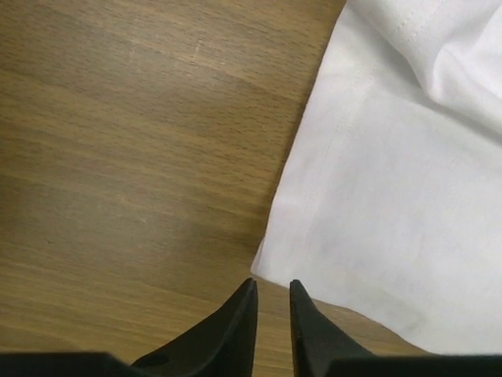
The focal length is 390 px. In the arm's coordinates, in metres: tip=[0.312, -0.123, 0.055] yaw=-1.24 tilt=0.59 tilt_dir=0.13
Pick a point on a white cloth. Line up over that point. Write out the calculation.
White cloth: pixel (436, 206)
Spot straight below the gripper: (263, 253)
Offset right in the image ≈ 0.087 m
Offset up in the image ≈ 0.021 m
Image right, in the arm's axes = (cos(yaw), sin(yaw)) = (cos(-1.24), sin(-1.24)) = (0.325, -0.946)
Image up, in the arm's axes = (-sin(yaw), cos(yaw)) = (0.946, 0.325)
Move = offset right × image right + offset up × image up = 0.087 × (0.325, -0.946) + 0.021 × (0.946, 0.325) = (0.048, -0.075) m
Goal = tip + move = (0.312, -0.123) + (0.048, -0.075) = (0.360, -0.198) m
Length of the move = √(0.048² + (-0.075)²) = 0.089 m
Already lined up (within 0.02 m)? 0.089 ≥ 0.02, so no
